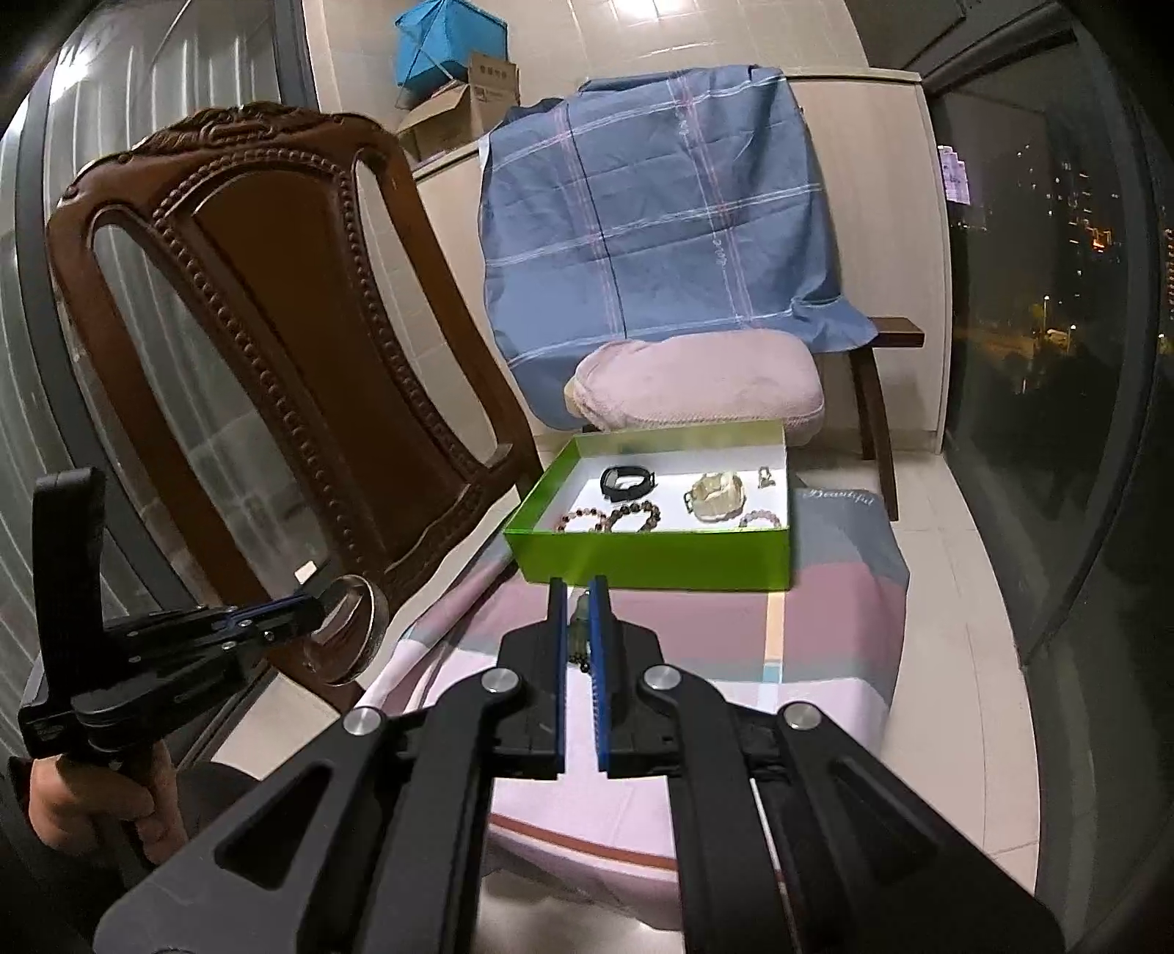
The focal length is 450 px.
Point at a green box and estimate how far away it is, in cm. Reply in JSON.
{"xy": [661, 562], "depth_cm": 39.6}
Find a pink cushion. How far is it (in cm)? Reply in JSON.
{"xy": [698, 386], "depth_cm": 61.7}
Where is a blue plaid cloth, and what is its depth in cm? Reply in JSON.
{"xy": [661, 213], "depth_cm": 100.2}
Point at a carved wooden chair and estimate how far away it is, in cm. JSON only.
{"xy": [257, 353], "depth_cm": 29.7}
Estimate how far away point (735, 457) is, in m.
0.532
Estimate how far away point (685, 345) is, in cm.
78.7
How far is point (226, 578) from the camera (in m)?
0.256
